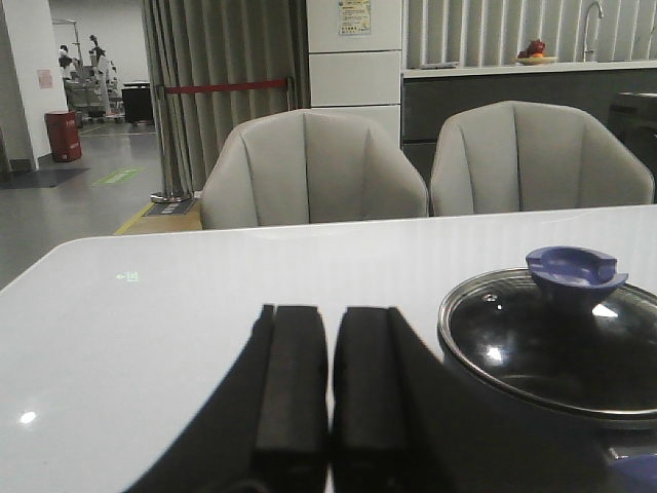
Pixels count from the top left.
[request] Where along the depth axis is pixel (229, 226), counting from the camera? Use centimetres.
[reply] approx. 100.5 centimetres
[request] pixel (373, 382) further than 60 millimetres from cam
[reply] yes
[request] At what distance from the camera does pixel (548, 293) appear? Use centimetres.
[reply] approx. 32.7 centimetres
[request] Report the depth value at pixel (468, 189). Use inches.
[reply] approx. 44.8 inches
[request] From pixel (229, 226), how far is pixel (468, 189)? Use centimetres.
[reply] approx. 53.5 centimetres
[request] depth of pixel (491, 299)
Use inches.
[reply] approx. 15.6 inches
